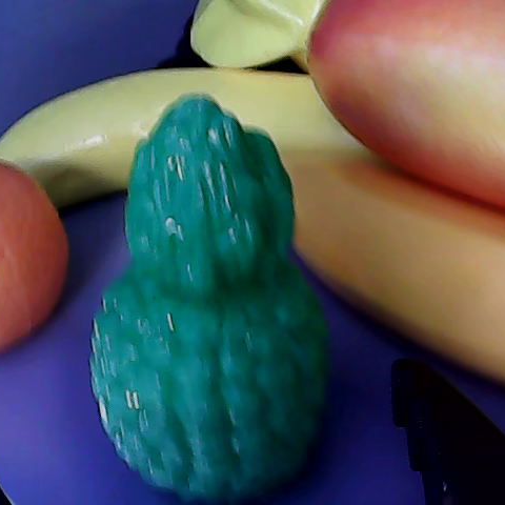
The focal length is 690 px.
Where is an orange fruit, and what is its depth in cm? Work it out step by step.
Position in the image: (7, 254)
Endpoints: (19, 172), (19, 340)
Size in the image = 340 - 172 = 168 px
True size ≈ 4.3 cm
Distance = focal length × true size / size in the image = 690 × 4.3 / 168 = 17.7 cm
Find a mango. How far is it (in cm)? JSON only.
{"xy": [487, 104], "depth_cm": 13.0}
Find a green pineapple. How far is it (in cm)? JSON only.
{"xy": [207, 325], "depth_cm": 10.4}
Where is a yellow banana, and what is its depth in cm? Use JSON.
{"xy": [444, 285], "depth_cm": 13.6}
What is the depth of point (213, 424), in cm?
10.6
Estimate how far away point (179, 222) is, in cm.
9.7
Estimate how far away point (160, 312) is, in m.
0.105
